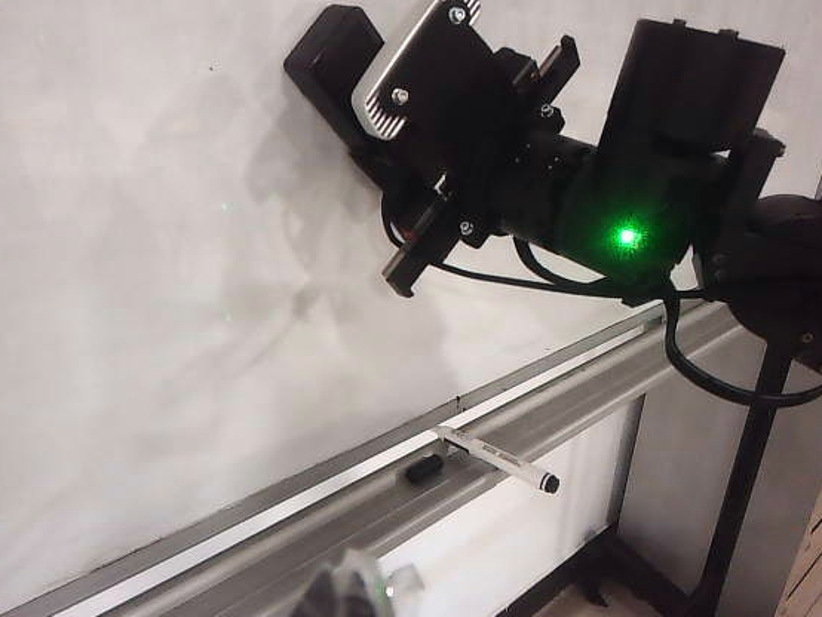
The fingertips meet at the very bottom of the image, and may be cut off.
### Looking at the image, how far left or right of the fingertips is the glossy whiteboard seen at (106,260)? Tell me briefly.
About 5.8 inches left.

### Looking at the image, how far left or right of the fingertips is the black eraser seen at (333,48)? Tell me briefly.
About 1.2 inches left.

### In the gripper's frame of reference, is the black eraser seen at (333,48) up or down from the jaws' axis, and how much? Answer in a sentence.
Shift 1.3 inches up to line up.

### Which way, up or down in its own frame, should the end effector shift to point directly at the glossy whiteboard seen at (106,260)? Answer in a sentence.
Move down.

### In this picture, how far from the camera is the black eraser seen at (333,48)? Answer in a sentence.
I'd estimate 14.2 inches.

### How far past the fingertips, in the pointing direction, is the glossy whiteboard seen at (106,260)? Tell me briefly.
10.1 inches more.

